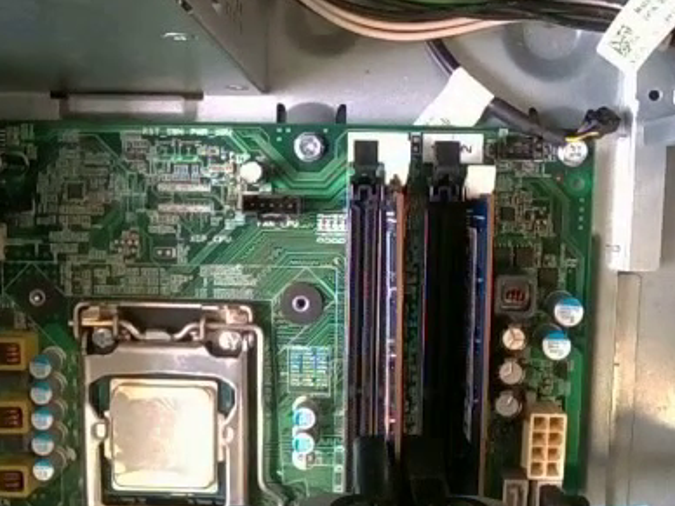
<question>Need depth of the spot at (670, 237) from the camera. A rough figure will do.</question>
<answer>205 mm</answer>
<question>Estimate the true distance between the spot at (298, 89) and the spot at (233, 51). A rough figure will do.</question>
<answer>53 mm</answer>
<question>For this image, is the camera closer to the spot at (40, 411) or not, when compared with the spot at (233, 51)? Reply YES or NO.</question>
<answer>NO</answer>
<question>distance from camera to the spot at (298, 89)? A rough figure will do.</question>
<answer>196 mm</answer>
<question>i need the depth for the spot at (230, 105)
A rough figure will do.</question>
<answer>195 mm</answer>
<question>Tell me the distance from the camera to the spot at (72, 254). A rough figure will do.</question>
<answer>193 mm</answer>
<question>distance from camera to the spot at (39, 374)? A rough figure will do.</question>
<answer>187 mm</answer>
